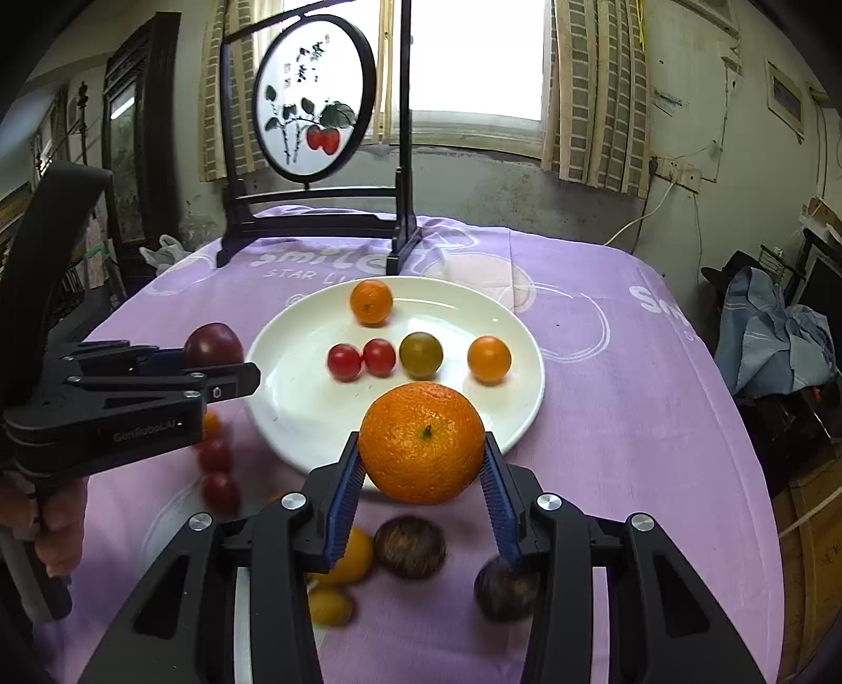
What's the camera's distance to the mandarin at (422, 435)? Approximately 9.9 cm
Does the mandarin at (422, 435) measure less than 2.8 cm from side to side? No
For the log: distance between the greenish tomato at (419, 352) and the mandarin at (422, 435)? Approximately 16.9 cm
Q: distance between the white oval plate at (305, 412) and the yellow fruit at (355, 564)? Approximately 13.6 cm
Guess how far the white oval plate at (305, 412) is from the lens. Approximately 24.9 cm
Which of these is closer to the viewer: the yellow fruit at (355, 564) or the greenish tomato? The yellow fruit
